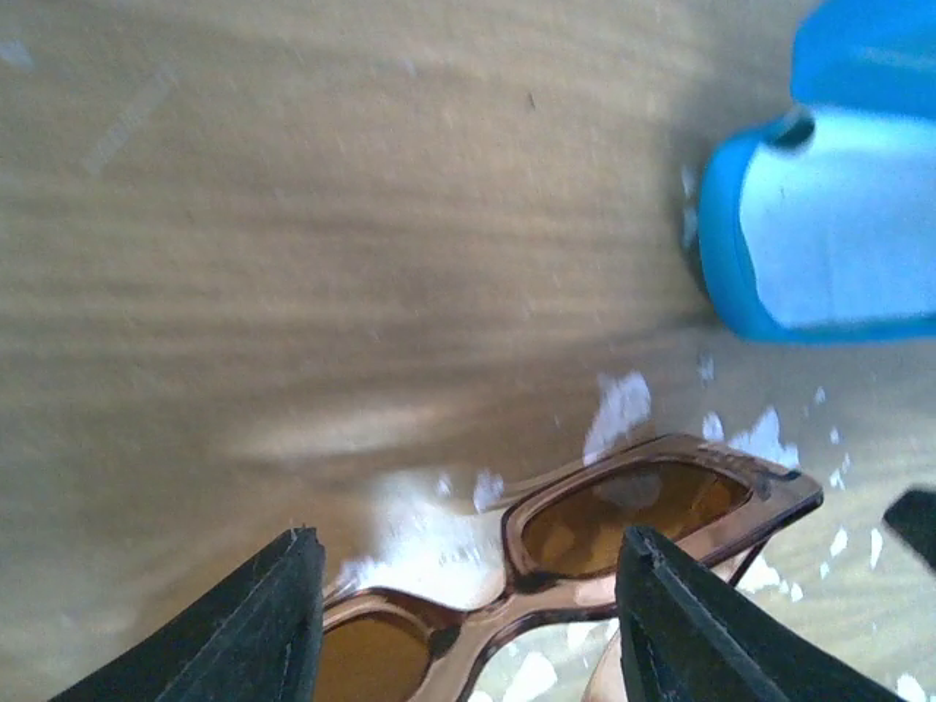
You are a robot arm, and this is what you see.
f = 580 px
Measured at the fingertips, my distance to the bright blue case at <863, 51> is 114 mm.
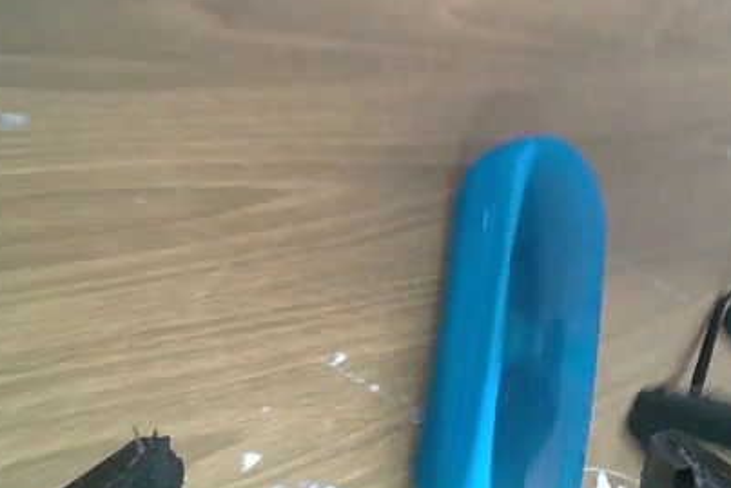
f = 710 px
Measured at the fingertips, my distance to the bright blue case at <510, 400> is 174 mm.
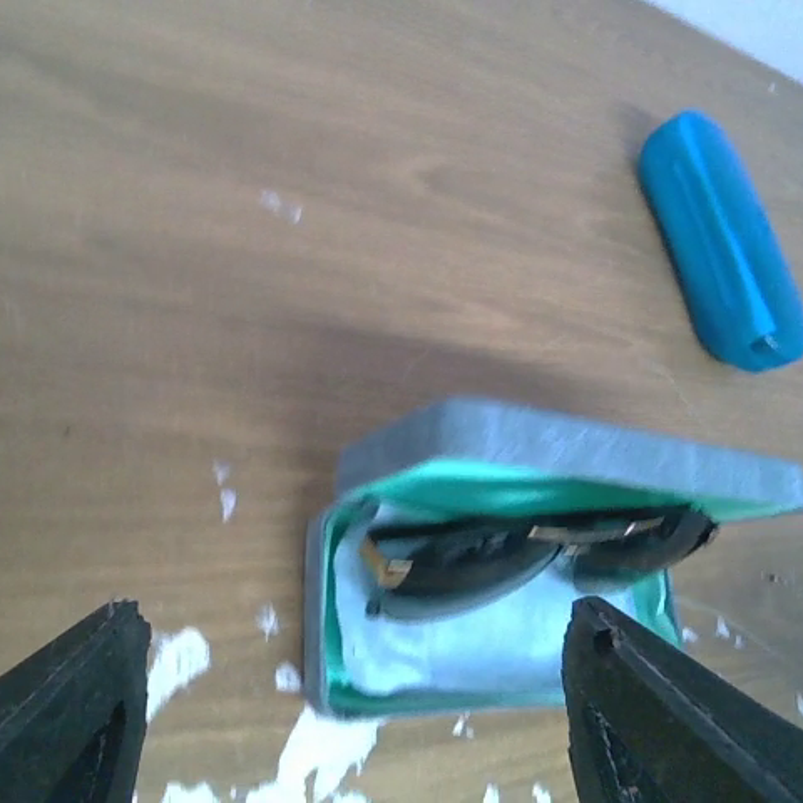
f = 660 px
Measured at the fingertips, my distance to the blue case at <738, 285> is 341 mm.
